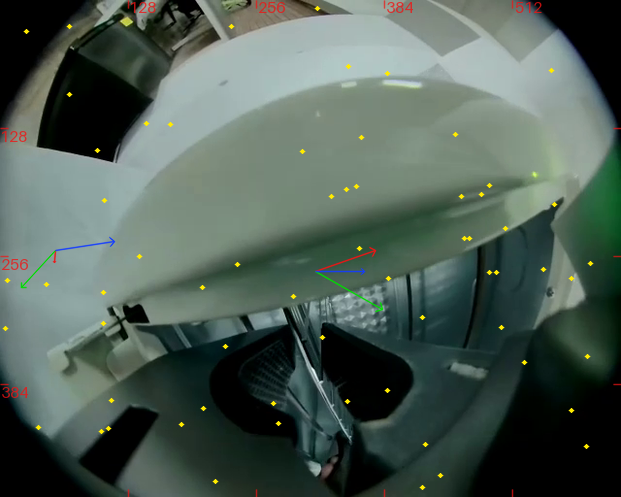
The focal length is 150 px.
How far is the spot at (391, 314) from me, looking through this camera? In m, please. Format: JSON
{"value_m": 0.287}
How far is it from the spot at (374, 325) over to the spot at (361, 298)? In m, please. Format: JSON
{"value_m": 0.079}
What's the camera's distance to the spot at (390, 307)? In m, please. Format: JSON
{"value_m": 0.286}
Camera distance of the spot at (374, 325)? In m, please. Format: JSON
{"value_m": 0.292}
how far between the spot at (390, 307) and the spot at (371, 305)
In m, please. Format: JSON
{"value_m": 0.047}
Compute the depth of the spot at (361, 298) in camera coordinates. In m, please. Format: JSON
{"value_m": 0.289}
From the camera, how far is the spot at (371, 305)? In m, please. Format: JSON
{"value_m": 0.289}
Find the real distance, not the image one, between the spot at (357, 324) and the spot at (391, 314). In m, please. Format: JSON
{"value_m": 0.080}
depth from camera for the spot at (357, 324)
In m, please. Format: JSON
{"value_m": 0.295}
